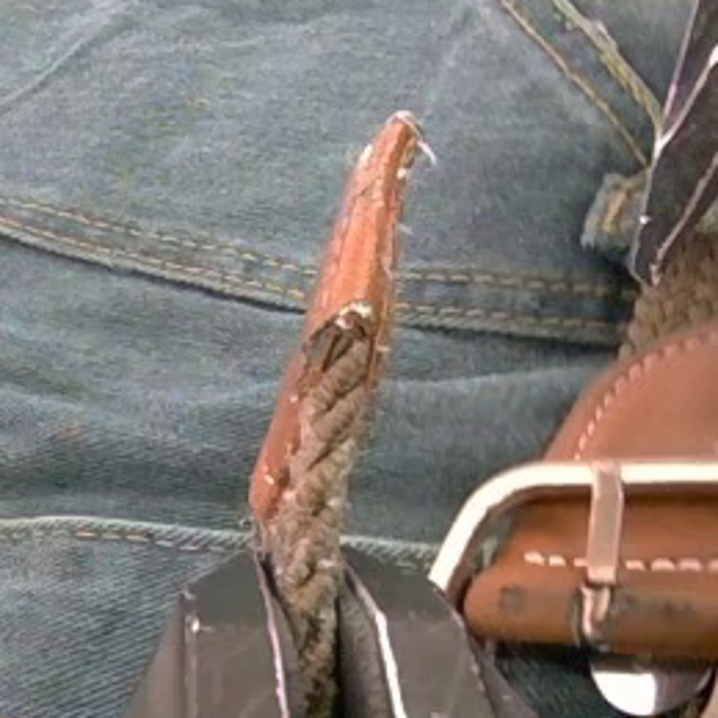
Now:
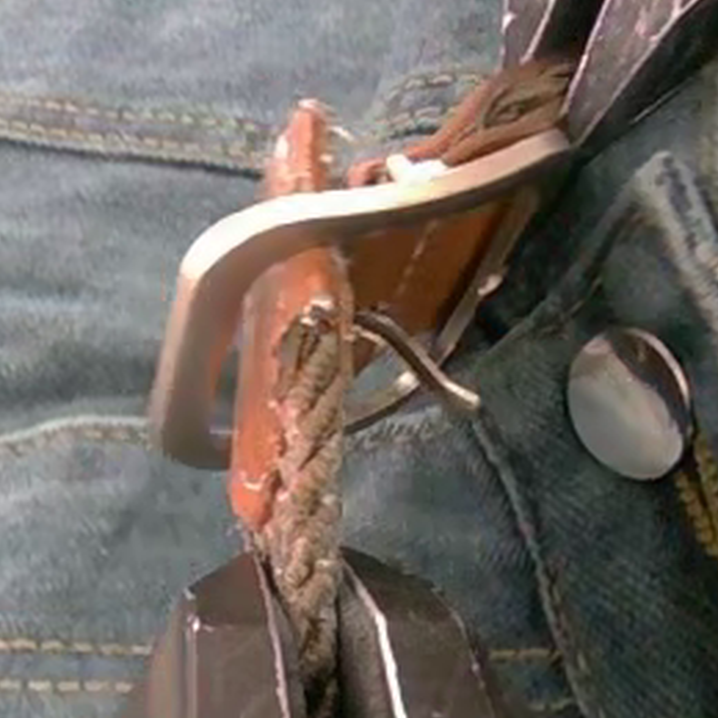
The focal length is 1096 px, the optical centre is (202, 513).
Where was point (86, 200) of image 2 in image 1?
[91, 310]
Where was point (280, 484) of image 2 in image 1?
moved
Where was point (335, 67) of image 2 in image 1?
[330, 209]
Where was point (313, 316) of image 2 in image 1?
moved
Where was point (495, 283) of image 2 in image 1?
moved
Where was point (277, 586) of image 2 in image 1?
on the gripper
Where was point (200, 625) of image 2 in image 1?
on the gripper
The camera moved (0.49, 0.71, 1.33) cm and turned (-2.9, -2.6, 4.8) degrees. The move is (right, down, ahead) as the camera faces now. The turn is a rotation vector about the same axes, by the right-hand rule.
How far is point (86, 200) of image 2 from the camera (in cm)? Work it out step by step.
In image 1: (91, 310)
Lens distortion: small
Corrected for the turn = (91, 310) rotated by (2.9, 2.6, -4.8) degrees = (121, 261)
Parallax in y = 261 - 200 = 61 px
Pixels from centre = 261 - 513 = -252 px
Depth = (focal length * move down - pixels from centre * move ahead) / parallax = (1096 * 0.71 - (-252) * 1.33) / 61 = (778.16 - (-335.16)) / 61 = 1113.32 / 61 = 18.3 cm
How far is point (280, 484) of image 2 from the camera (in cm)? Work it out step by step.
In image 1: it moved, so can't triangulate
Estimated depth: about 8.6 cm
